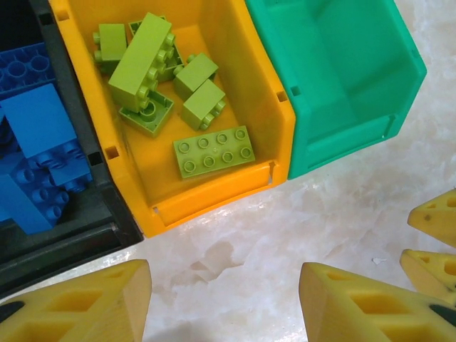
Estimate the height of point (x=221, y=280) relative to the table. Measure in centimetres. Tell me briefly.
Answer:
Its height is 0.0 centimeters.
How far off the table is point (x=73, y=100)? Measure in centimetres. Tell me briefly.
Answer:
Its height is 8.1 centimeters.
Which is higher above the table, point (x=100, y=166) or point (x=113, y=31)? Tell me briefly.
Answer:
Point (x=100, y=166) is higher.
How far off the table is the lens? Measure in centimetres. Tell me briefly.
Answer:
The camera is at 24.7 centimeters.
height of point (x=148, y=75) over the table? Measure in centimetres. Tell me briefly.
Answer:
Its height is 5.5 centimeters.
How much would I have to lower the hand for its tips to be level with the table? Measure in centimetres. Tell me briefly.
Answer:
The tips are 15.1 centimeters up.
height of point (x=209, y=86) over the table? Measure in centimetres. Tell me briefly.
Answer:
Its height is 3.5 centimeters.
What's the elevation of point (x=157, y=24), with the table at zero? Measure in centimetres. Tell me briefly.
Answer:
Its height is 5.8 centimeters.
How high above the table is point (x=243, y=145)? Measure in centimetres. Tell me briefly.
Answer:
It's 2.3 centimeters up.
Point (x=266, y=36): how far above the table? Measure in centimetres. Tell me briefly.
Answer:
Its height is 8.1 centimeters.
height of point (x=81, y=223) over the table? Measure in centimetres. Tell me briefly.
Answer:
Its height is 0.0 centimeters.
